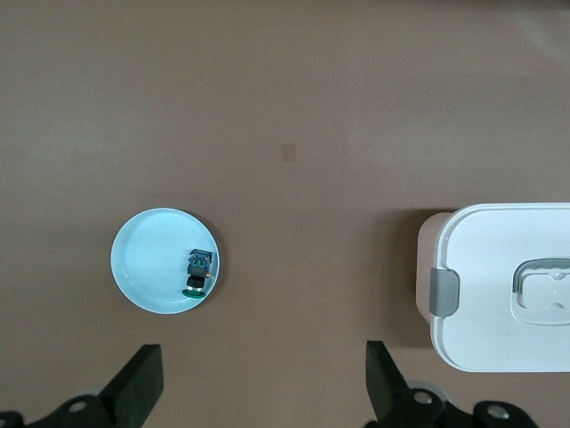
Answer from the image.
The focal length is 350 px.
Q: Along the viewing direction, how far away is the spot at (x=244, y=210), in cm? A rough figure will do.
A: 59 centimeters
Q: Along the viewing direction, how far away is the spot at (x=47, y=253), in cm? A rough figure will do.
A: 59 centimeters
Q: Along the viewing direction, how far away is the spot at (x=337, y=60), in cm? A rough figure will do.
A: 57 centimeters
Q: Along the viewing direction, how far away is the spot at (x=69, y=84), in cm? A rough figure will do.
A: 56 centimeters
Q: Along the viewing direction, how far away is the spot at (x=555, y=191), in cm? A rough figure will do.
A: 60 centimeters
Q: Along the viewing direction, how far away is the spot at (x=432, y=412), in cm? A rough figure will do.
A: 10 centimeters
